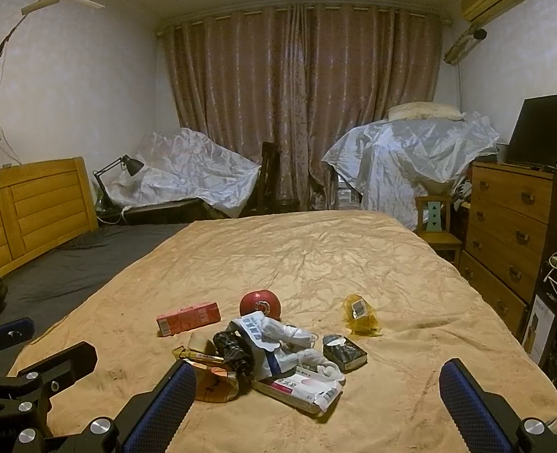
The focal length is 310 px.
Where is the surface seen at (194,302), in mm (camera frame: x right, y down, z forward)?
(-208, 179, 708)

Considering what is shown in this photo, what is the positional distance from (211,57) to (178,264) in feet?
8.154

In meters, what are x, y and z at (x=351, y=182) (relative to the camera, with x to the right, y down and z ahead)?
(0.563, -0.358, 2.336)

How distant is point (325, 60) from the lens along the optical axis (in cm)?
255.1

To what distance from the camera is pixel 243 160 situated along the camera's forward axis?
272.9cm

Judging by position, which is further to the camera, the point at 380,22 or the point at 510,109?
the point at 380,22

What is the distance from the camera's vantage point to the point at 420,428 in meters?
0.280

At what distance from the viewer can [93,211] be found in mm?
1909

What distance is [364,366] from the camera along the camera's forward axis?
16.44 inches

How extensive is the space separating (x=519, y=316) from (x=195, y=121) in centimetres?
304.4

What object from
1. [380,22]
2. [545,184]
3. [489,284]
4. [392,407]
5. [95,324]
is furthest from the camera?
[380,22]

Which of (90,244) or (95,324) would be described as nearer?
(95,324)

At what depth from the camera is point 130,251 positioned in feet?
4.141

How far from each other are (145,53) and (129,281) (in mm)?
2702

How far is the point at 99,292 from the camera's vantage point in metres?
0.824

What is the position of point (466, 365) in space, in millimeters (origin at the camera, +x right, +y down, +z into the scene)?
(291, 209, 368)

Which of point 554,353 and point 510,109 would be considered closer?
point 554,353

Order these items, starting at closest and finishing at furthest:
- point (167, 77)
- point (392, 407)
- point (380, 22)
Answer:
point (392, 407), point (380, 22), point (167, 77)

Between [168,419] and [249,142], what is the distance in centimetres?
287.6

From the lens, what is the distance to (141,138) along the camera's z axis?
8.576 ft

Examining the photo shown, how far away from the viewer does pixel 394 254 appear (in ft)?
2.959

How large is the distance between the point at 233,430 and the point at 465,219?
1.979 metres

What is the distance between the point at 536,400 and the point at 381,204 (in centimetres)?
187.3
